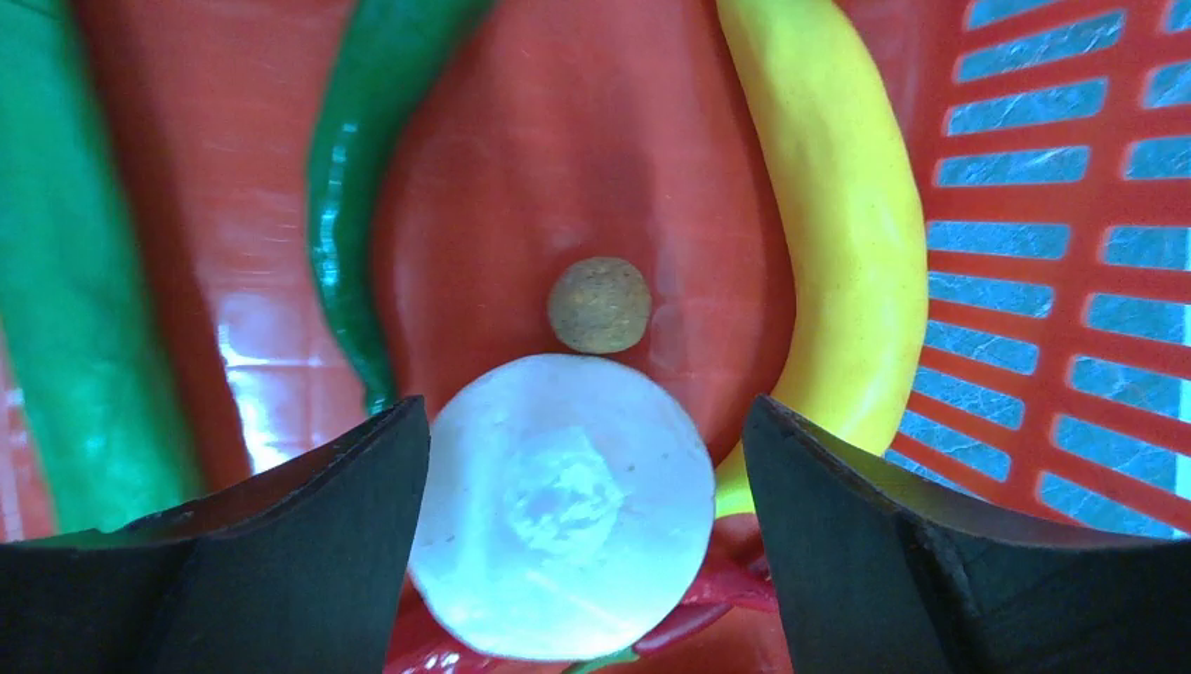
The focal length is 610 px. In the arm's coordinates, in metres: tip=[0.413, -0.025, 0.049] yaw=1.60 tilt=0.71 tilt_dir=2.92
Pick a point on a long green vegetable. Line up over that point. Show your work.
Long green vegetable: pixel (84, 350)
Spot straight below the gripper: (580, 399)
Gap right in the image ≈ -0.110 m
Gap up in the image ≈ 0.017 m
Image right, in the arm's axes = (cos(yaw), sin(yaw)) = (cos(1.60), sin(1.60)) = (-0.029, 1.000)
Image up, in the arm's axes = (-sin(yaw), cos(yaw)) = (-1.000, -0.029)
Move = gap right * image right + gap up * image up = -0.110 * (-0.029, 1.000) + 0.017 * (-1.000, -0.029) = (-0.014, -0.110) m
Target = tip + move = (0.413, -0.025) + (-0.014, -0.110) = (0.399, -0.135) m
Length of the move = sqrt((-0.014)^2 + (-0.110)^2) = 0.111 m
Lined up before the move (within 0.02 m)? 0.111 >= 0.02, so no
